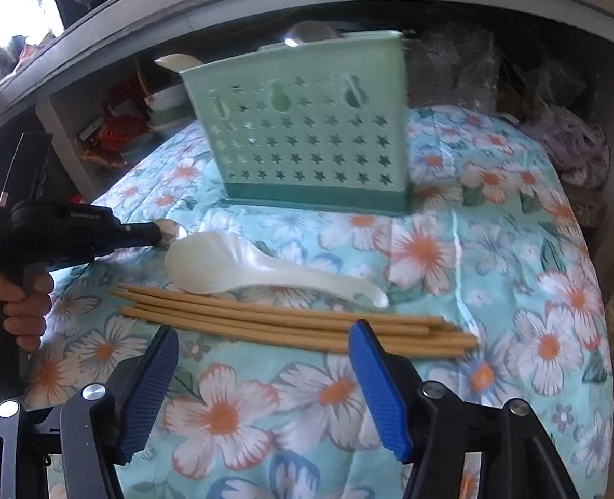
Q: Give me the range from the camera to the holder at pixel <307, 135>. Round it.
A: 0.24 m
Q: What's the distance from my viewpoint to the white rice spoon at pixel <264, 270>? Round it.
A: 0.23 m
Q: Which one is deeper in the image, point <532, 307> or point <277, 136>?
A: point <277, 136>
